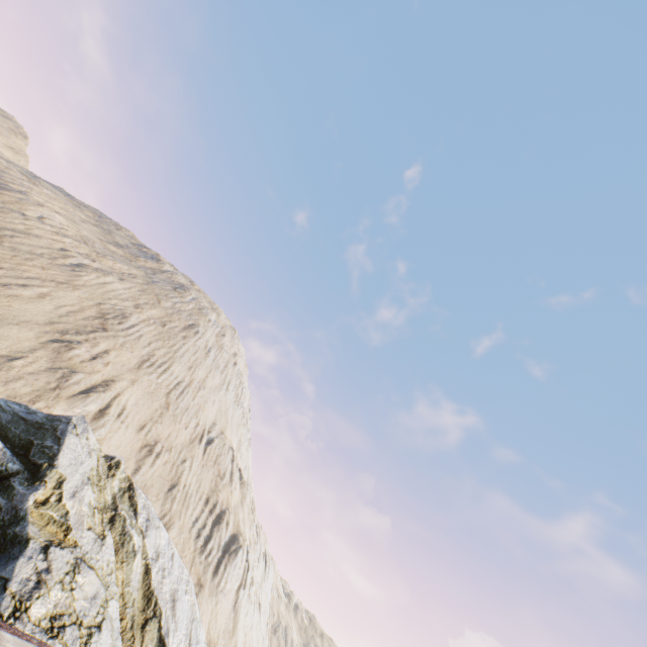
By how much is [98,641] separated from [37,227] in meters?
47.2

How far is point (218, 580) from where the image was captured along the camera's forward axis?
34219mm

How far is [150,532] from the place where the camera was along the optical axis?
14828mm

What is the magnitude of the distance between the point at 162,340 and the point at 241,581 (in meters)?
33.7

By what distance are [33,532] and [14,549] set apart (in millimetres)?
692

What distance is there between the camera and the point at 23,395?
25266 millimetres

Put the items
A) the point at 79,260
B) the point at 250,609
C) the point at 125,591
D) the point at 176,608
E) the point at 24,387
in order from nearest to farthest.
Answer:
the point at 125,591, the point at 176,608, the point at 24,387, the point at 250,609, the point at 79,260

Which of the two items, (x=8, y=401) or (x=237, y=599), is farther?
(x=237, y=599)

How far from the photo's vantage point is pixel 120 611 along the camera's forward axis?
1216 centimetres

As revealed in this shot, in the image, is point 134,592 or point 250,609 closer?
point 134,592

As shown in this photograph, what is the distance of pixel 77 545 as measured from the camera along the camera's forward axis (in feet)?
36.9

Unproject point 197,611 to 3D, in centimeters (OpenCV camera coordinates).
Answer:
(-615, 1406, 1581)

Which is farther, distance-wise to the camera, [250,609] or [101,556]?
[250,609]

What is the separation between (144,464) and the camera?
112 feet

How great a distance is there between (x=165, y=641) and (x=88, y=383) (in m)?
26.6

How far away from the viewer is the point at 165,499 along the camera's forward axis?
112 ft

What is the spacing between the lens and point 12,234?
3628cm

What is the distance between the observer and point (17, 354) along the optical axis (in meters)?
27.1

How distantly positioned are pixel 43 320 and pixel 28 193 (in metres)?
27.1

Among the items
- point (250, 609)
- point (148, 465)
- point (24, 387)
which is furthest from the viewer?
point (250, 609)

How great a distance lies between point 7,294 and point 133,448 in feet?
62.3

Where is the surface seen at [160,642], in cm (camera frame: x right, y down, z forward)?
(-629, 1229, 1246)

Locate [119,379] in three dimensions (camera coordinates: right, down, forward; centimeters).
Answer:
(-2324, 640, 3691)
